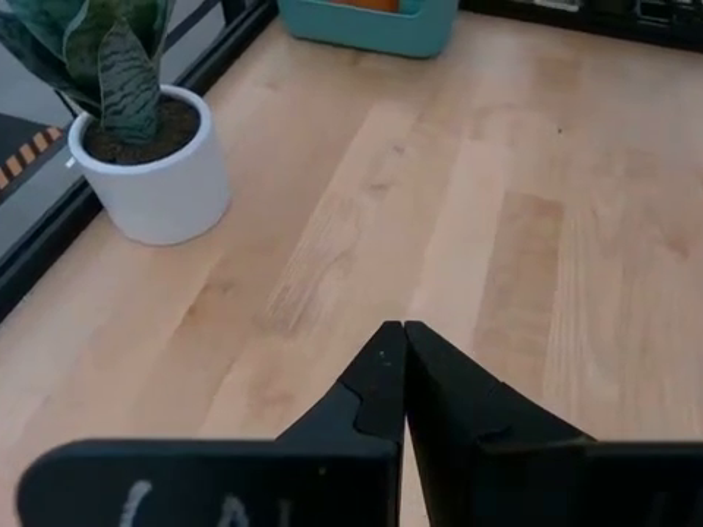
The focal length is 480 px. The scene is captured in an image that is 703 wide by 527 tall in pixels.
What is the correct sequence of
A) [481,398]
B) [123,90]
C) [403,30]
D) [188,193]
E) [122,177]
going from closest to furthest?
1. [481,398]
2. [123,90]
3. [122,177]
4. [188,193]
5. [403,30]

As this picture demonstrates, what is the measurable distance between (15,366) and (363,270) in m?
0.23

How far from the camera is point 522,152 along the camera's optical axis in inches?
16.40

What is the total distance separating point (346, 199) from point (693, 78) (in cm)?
39.8

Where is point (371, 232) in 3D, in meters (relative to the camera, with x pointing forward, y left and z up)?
(0.365, -0.015, 0.024)

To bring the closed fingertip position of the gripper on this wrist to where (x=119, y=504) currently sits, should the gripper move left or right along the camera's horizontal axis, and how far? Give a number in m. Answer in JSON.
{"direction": "left", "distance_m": 0.030}

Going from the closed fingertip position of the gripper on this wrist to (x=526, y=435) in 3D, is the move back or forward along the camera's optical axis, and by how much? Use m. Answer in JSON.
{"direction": "back", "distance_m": 0.052}

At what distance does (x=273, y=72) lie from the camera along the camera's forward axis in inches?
19.31

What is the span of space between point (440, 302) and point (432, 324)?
1.8cm

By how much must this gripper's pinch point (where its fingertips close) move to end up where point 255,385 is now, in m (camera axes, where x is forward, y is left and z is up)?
(0.184, 0.071, -0.055)

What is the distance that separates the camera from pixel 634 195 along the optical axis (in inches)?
15.18

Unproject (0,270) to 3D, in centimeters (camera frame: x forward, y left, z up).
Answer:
(32.7, 24.1, -0.5)

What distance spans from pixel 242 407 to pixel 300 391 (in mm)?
36

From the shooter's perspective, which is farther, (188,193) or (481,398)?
(188,193)

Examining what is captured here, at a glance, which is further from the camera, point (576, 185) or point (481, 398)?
point (576, 185)

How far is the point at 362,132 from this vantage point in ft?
1.42

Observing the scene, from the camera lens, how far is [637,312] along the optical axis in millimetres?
321

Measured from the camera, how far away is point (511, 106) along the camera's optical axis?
0.46 m

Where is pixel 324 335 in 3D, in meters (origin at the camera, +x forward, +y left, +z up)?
(0.313, 0.018, -0.048)

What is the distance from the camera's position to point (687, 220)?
37.0 centimetres

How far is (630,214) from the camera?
37.4 cm

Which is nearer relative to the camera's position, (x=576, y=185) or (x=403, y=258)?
(x=403, y=258)

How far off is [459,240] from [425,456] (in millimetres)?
288

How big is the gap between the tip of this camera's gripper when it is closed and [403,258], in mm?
243

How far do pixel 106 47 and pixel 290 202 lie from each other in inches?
6.69

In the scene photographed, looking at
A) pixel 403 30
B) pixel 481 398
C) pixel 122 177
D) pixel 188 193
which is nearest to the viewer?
pixel 481 398

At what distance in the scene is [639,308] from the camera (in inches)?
12.73
